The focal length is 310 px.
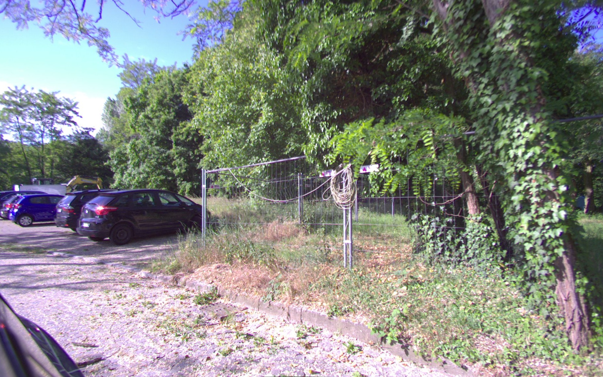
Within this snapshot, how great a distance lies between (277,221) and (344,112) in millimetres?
4664

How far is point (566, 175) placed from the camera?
211cm

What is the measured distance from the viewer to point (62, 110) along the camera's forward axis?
47673 mm

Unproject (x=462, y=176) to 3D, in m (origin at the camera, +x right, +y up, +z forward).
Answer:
(1.31, 0.08, 2.48)

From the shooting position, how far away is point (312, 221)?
933cm

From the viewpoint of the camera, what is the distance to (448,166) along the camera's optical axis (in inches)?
101

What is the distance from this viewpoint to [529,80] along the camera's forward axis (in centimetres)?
209

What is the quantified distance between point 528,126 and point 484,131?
0.38m

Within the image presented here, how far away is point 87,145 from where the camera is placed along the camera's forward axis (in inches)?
1910

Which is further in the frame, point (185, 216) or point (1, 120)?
point (1, 120)

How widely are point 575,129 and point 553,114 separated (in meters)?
0.19

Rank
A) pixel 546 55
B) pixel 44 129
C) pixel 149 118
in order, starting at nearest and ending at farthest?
pixel 546 55 → pixel 149 118 → pixel 44 129

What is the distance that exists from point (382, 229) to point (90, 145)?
5033 centimetres

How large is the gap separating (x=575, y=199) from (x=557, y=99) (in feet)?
2.16

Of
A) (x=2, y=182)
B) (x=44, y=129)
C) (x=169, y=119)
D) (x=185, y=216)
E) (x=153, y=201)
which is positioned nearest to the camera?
(x=153, y=201)

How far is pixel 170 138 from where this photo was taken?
106 feet

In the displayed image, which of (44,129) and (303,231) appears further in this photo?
(44,129)

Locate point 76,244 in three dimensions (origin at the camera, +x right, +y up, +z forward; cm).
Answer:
(-673, -168, 956)

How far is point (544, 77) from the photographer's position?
204 cm

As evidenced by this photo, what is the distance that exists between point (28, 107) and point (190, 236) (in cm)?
4885

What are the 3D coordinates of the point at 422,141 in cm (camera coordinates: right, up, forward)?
(118, 42, 296)

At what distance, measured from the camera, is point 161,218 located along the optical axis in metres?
10.4

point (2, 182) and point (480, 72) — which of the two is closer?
point (480, 72)
